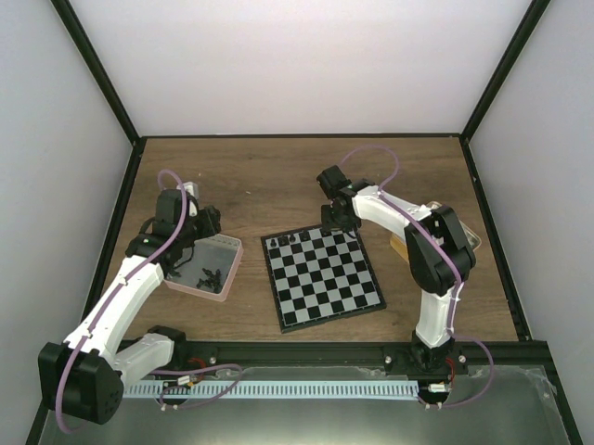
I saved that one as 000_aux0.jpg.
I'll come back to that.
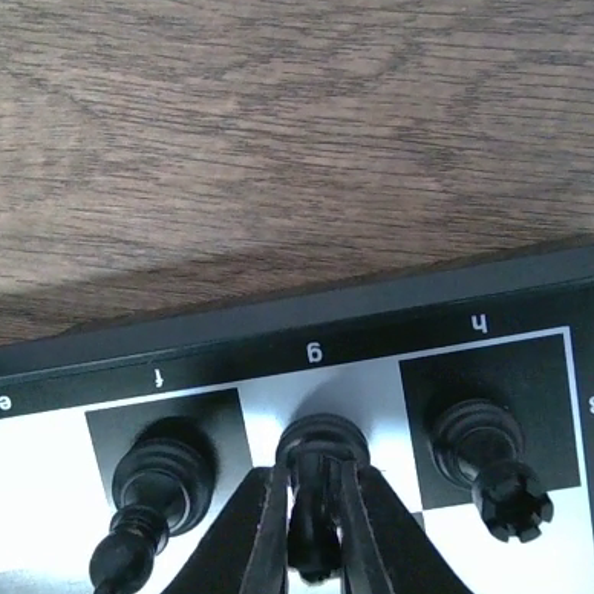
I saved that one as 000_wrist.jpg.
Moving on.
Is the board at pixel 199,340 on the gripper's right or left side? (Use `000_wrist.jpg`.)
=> Left
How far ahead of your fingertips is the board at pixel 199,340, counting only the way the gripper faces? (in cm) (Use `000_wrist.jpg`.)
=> 2.9 centimeters
